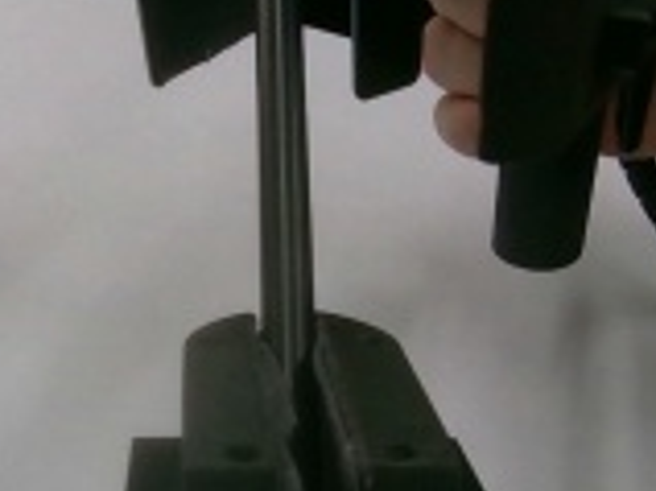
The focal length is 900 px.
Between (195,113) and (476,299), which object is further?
(195,113)

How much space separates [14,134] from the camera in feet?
1.190

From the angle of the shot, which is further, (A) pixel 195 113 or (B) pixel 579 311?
(A) pixel 195 113

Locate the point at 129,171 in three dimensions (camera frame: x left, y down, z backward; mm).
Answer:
(80, -30, -358)

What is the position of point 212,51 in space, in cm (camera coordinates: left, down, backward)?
(2.2, -3.6, -16.8)

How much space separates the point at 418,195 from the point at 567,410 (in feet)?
0.455

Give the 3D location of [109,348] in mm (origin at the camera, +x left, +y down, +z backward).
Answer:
(65, 30, -258)

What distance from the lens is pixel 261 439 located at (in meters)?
0.082

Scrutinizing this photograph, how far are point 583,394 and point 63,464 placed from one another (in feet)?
0.552

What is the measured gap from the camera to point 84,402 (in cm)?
23.6

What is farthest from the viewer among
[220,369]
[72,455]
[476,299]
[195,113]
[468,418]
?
[195,113]

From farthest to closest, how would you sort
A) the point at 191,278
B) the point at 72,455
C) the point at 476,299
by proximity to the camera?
the point at 476,299
the point at 191,278
the point at 72,455

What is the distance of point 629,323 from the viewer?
343 millimetres

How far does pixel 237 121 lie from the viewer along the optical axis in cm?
42.2

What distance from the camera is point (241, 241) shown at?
1.085 ft

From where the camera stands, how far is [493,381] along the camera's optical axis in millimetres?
292

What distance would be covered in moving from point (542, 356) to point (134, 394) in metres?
0.142

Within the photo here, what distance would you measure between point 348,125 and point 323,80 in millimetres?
59

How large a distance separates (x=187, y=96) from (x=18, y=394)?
0.762ft

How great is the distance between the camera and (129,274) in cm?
29.5

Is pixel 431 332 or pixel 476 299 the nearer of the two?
pixel 431 332

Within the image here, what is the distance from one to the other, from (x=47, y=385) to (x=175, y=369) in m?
0.039

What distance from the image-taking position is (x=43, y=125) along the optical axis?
37.4 cm
